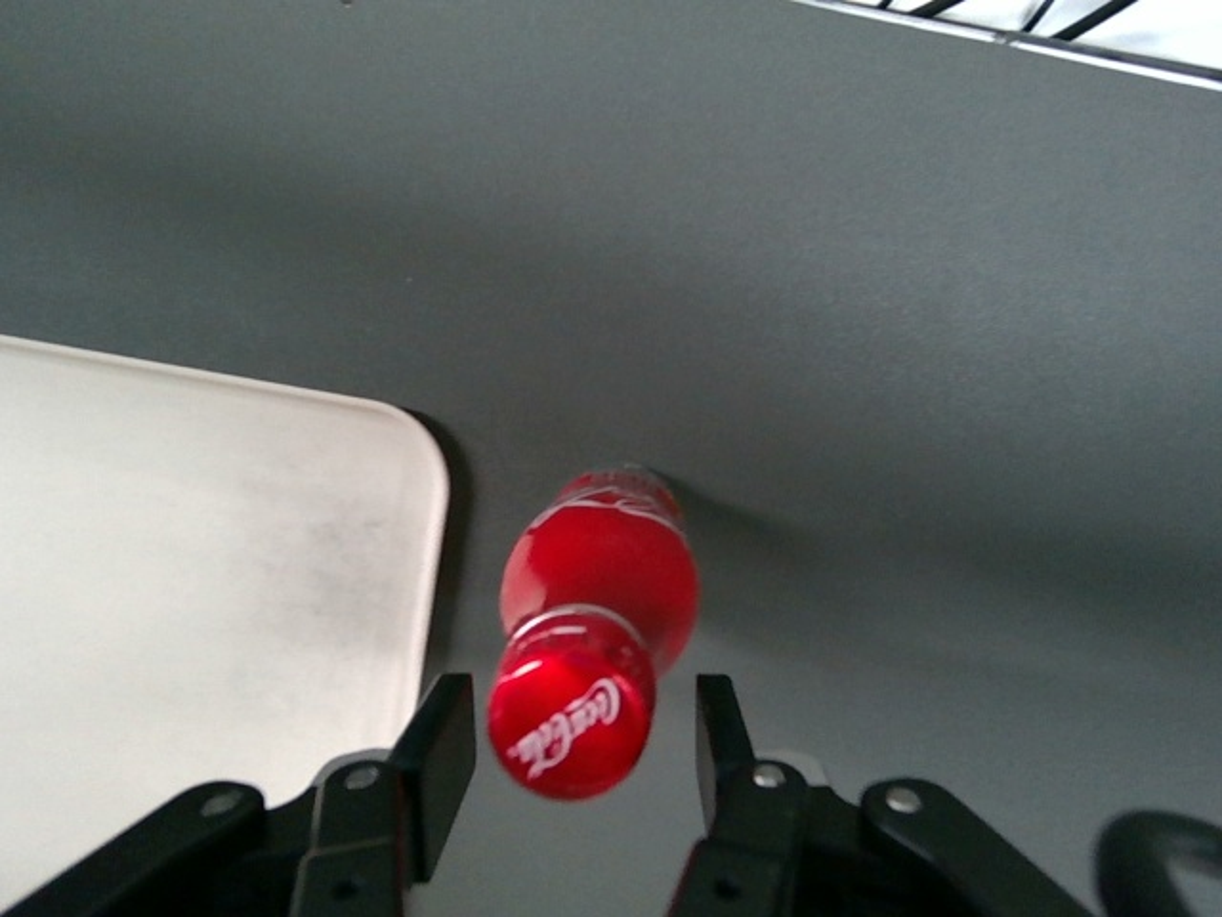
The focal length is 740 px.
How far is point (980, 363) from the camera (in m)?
0.279
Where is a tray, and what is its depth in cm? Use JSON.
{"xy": [191, 554], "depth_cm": 29.3}
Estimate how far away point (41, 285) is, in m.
0.286
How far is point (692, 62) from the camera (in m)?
0.272
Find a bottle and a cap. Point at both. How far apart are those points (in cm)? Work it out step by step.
Bottle: at (602, 564), depth ≈ 15.1 cm
Cap: at (569, 723), depth ≈ 10.6 cm
Offset in the image plane ≈ 1.7 cm
Depth offset = 15.1 − 10.6 = 4.5 cm
Total distance = √(offset in the image plane² + depth offset²) = √(1.7² + 4.5²) = 4.8 cm
